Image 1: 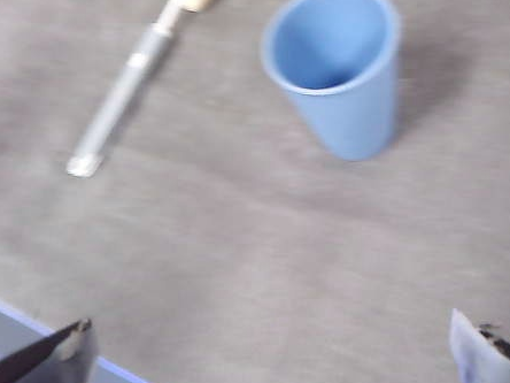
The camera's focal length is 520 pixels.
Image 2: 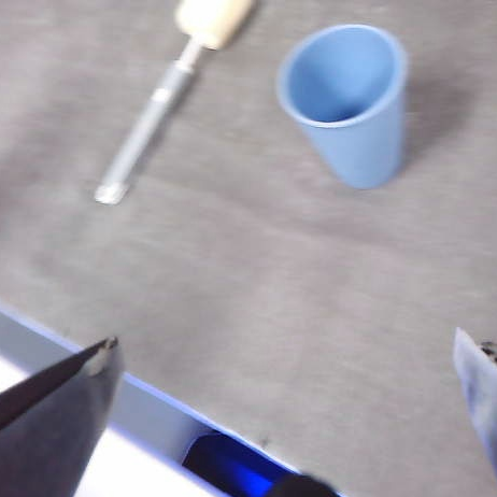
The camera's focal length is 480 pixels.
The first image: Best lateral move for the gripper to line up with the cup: right.
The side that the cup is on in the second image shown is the right.
